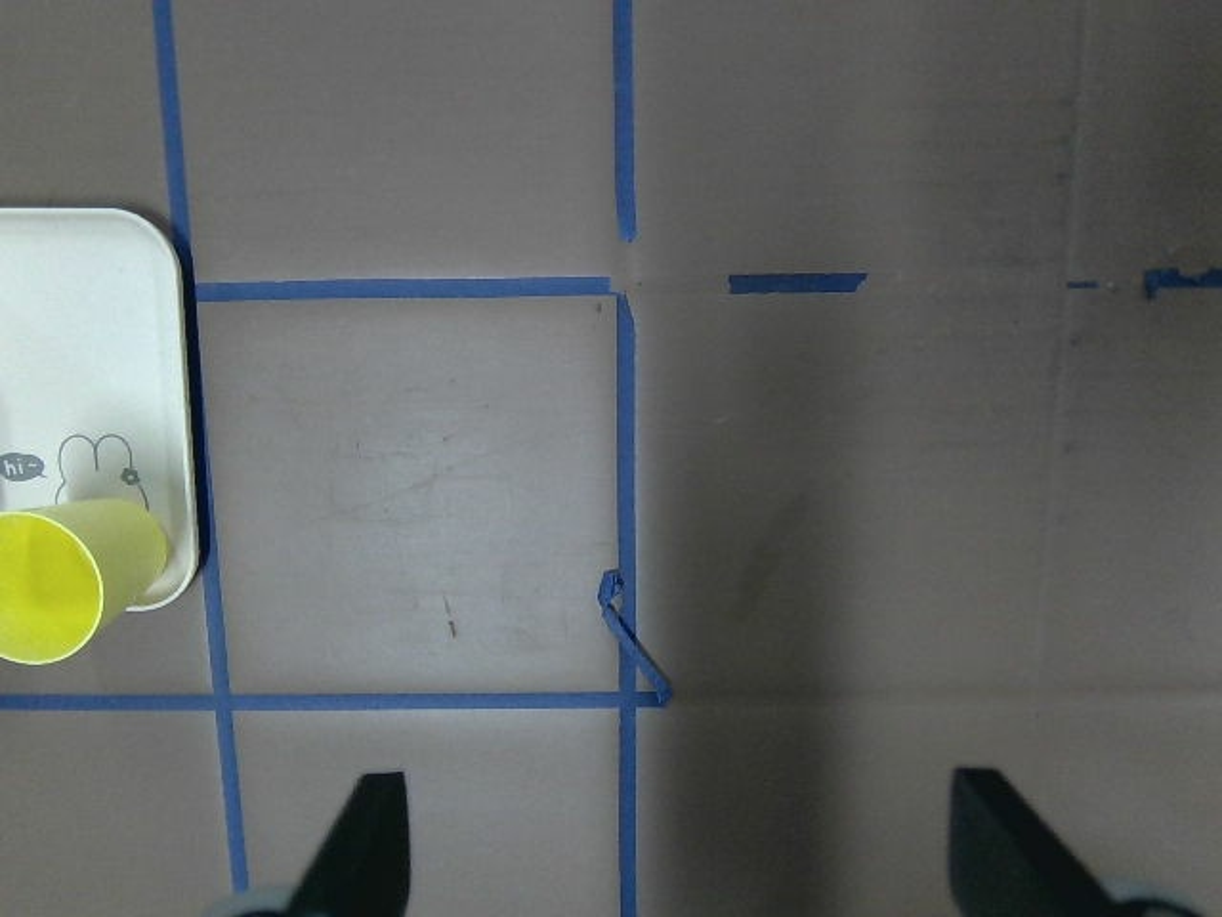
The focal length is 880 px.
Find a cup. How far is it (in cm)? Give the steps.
Pixel: (65, 581)
Opposite edges: (84, 501), (84, 644)
Apparent size = 644 - 501 = 143 px
Actual size ≈ 7.5 cm
Distance = focal length * actual size / apparent size = 880 * 7.5 / 143 = 46.2 cm
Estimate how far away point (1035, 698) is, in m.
0.516
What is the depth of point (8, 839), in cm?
53.8
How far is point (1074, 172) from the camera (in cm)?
46.6
